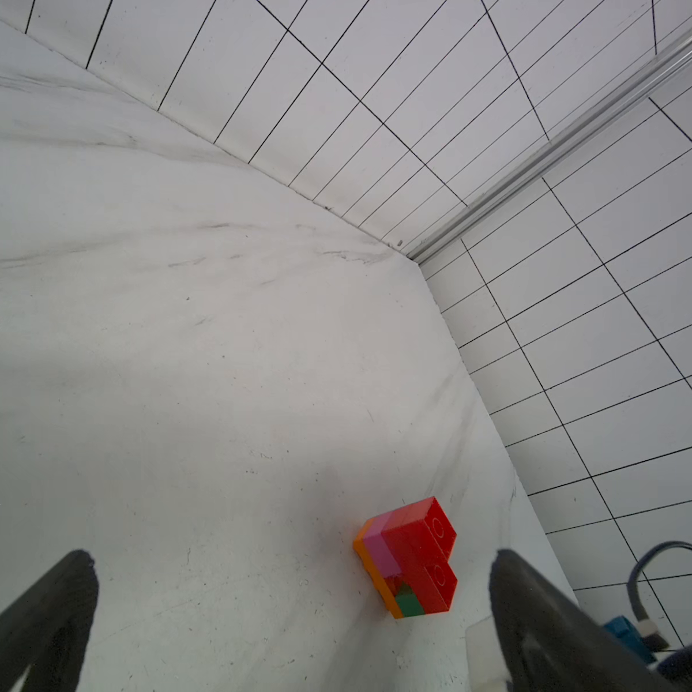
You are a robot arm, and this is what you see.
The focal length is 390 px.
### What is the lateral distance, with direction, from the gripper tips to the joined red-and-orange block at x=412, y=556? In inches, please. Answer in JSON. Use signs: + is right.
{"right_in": 3.5}

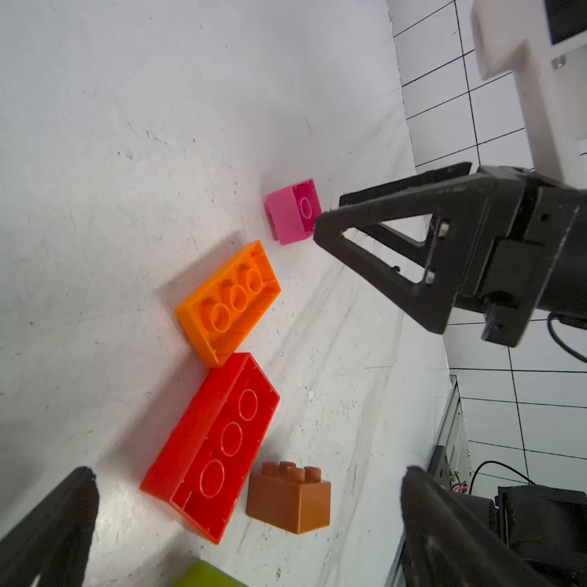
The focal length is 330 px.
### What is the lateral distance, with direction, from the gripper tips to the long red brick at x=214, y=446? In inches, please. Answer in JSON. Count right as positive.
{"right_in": -0.5}

